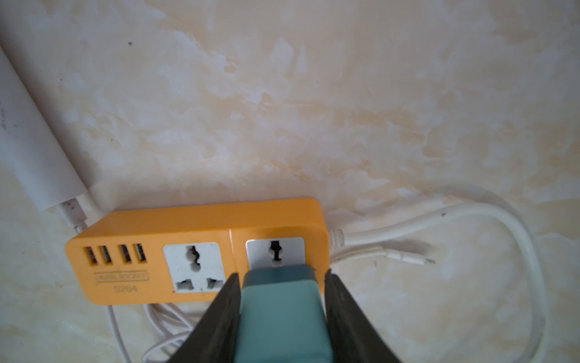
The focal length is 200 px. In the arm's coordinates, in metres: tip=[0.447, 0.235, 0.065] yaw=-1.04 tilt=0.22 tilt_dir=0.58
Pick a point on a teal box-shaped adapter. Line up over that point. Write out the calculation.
Teal box-shaped adapter: at (281, 308)
Spot straight below the gripper: (284, 289)
Gap right in the image ≈ -0.001 m
Gap up in the image ≈ 0.005 m (measured in the arm's xy plane; from this camera angle, the point appears below the landing spot)
Image right, in the arm's axes = (cos(yaw), sin(yaw)) = (cos(-1.04), sin(-1.04)) = (0.506, -0.862)
Image up, in the arm's axes = (-sin(yaw), cos(yaw)) = (0.862, 0.506)
Move = gap right · image right + gap up · image up = -0.001 · (0.506, -0.862) + 0.005 · (0.862, 0.506) = (0.004, 0.003) m
New position = tip + move = (0.447, 0.235) + (0.004, 0.003) = (0.451, 0.238) m
Length of the move = √(0.004² + 0.003²) = 0.005 m
Lined up to begin with (within 0.02 m)? 0.005 < 0.02, so yes
